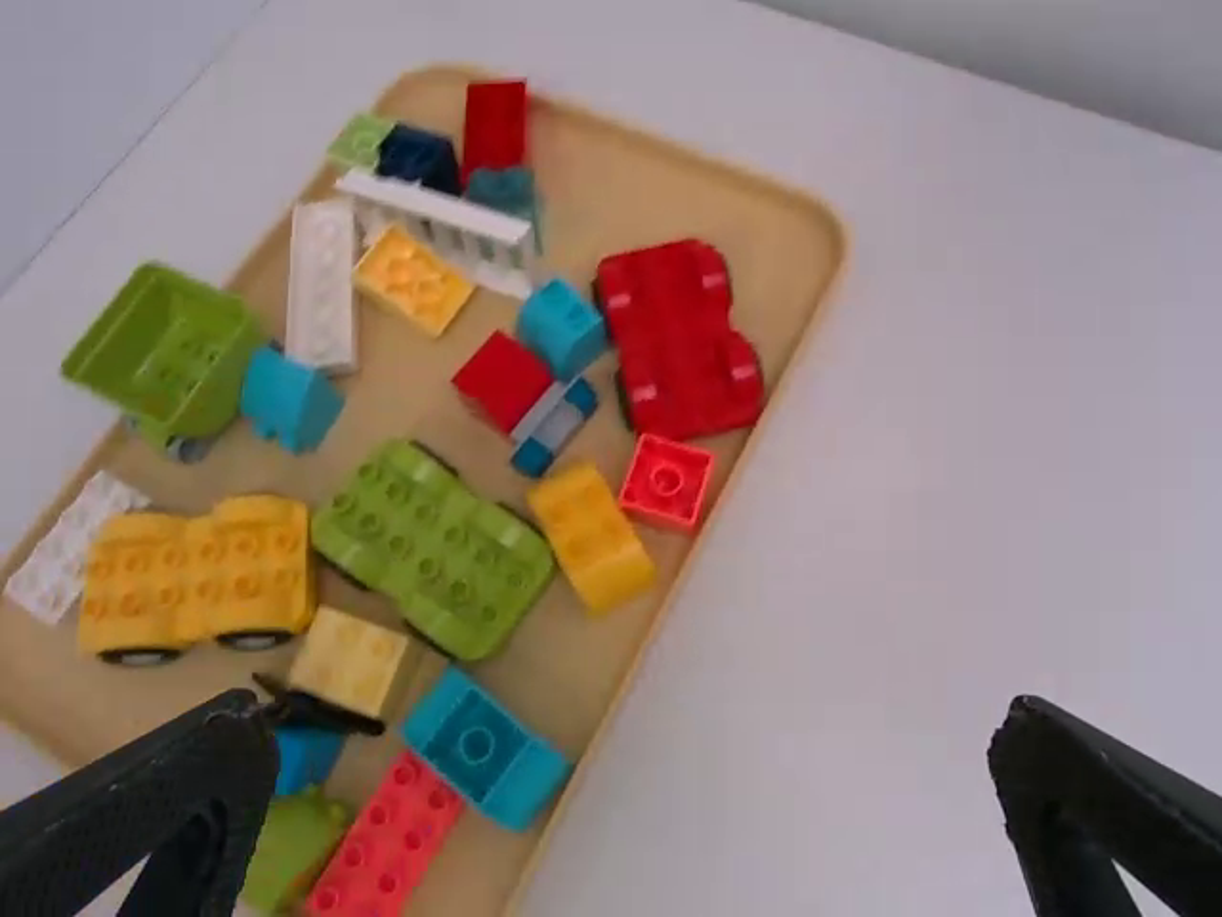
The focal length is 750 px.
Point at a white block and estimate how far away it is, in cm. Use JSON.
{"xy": [319, 335], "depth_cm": 35.0}
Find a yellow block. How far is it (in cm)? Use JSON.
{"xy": [600, 553], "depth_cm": 29.8}
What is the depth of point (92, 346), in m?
0.324
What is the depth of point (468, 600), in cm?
29.3
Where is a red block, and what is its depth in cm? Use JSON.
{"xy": [384, 854], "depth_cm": 27.4}
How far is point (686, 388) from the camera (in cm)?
31.7
